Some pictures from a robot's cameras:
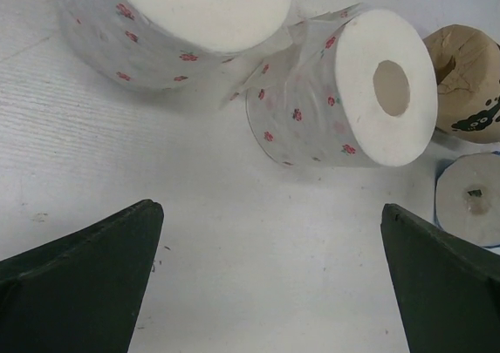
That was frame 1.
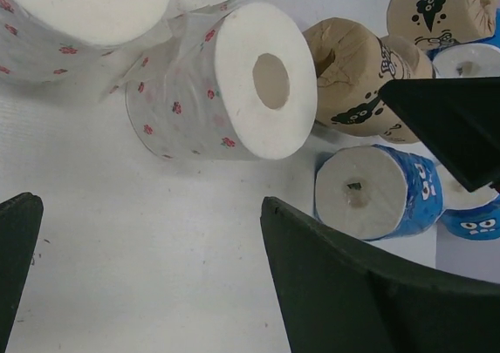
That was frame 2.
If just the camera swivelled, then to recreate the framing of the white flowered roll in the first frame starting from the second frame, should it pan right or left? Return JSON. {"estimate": "left"}
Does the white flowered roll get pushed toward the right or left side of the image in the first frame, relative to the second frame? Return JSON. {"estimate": "right"}
